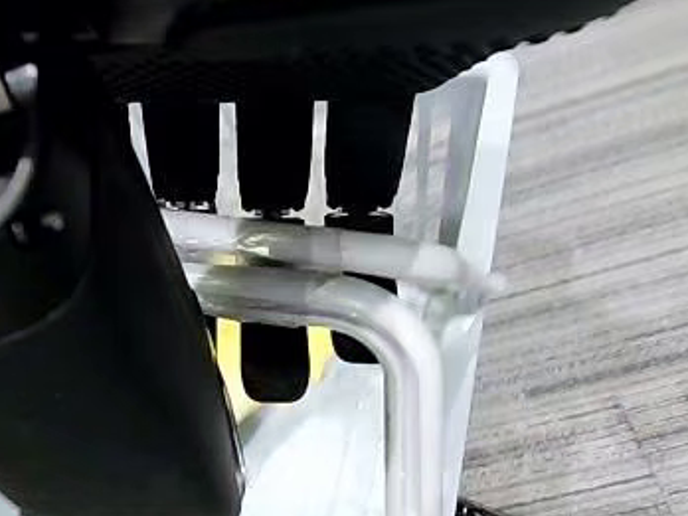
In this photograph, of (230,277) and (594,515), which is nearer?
(230,277)

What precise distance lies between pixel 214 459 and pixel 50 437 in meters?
0.026

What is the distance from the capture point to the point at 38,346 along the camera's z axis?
56 millimetres

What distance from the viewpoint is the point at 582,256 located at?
70.8 cm

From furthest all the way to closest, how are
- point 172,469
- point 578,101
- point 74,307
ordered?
point 578,101 > point 172,469 > point 74,307

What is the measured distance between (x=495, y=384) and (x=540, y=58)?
16.75 inches

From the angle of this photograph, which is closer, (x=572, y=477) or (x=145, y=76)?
(x=145, y=76)

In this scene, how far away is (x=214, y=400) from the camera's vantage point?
8.0cm

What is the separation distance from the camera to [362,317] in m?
0.095

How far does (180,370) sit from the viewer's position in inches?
2.81

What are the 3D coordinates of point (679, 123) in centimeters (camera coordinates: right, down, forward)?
(36.6, -14.9, 76.5)

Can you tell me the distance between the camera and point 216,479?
86 millimetres

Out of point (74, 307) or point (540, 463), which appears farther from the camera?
point (540, 463)

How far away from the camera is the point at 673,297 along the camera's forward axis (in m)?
0.680

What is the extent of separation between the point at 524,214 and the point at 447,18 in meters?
0.701

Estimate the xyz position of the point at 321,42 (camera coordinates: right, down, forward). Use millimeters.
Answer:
(-3, -22, 63)

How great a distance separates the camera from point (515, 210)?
0.740 m

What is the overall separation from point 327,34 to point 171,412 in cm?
4.7

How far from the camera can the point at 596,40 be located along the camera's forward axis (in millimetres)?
826

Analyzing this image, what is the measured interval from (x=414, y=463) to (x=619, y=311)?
0.632 meters

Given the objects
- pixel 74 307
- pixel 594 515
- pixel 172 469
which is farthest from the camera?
pixel 594 515

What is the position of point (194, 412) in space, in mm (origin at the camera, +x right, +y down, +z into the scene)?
(-20, 20, 76)
